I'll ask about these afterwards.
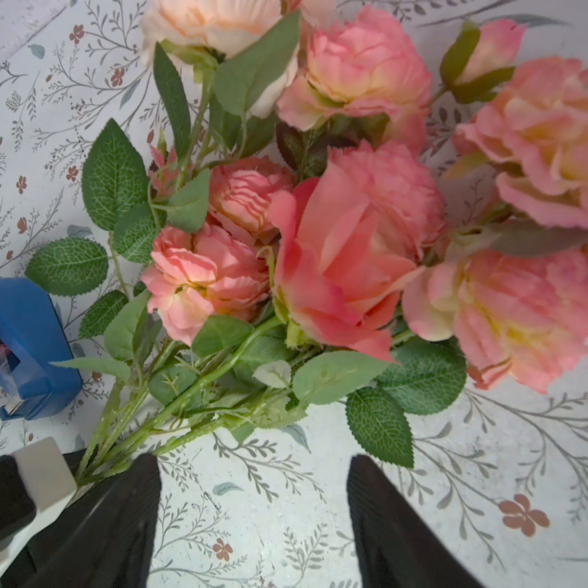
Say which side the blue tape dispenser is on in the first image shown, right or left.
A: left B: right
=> A
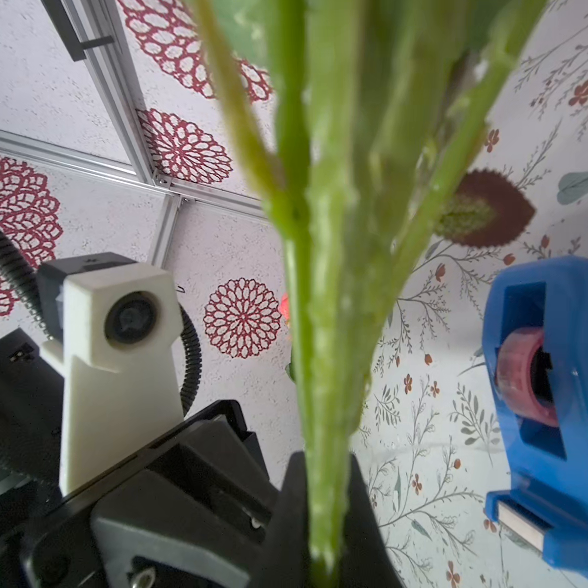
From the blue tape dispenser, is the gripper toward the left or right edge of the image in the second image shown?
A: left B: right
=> A
